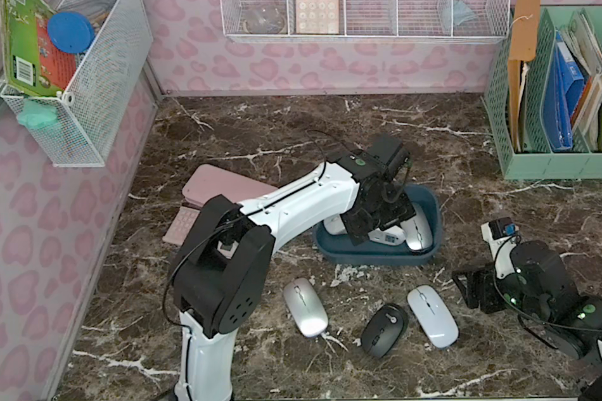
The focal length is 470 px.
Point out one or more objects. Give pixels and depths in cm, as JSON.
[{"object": "black Lecoo mouse", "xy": [381, 332], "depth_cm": 83.4}, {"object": "silver mouse", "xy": [307, 308], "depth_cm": 86.0}, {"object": "white flat mouse", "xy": [430, 309], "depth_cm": 85.3}, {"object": "white wire basket", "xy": [78, 125], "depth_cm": 74.0}, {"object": "brown folder", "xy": [524, 47], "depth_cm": 83.5}, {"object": "green file organizer", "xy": [575, 92], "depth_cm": 96.6}]
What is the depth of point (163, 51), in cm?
117.2
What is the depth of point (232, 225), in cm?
54.7
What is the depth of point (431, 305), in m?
0.858
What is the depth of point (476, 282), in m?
0.772
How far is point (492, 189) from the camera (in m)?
1.041
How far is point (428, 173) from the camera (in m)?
1.073
